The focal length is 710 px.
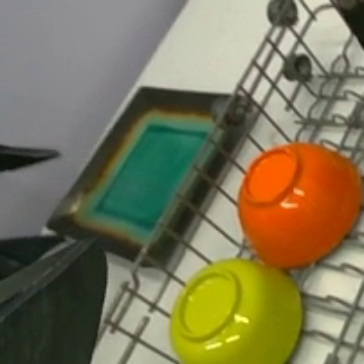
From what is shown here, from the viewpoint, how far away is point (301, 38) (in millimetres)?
695

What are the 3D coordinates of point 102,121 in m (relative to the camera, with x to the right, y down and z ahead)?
(-0.106, -0.084, 1.008)

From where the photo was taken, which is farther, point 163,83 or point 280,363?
point 163,83

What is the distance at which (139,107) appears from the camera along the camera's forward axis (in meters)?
0.889

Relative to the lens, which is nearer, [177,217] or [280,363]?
[280,363]

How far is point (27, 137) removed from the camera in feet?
3.105

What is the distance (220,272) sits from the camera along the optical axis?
0.566m

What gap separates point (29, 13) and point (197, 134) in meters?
0.299

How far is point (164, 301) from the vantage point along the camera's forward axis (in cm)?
68.3

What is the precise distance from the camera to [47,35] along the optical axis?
3.102 ft

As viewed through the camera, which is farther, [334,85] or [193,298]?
[334,85]

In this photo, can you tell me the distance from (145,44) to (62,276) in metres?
0.933

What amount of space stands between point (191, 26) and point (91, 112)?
0.594 ft

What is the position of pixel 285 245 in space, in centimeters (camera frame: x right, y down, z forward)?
(8.4, 5.2, 57.3)

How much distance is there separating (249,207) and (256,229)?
0.019 m

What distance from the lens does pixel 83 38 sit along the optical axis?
0.977m

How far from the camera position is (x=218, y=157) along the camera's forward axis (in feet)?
2.416
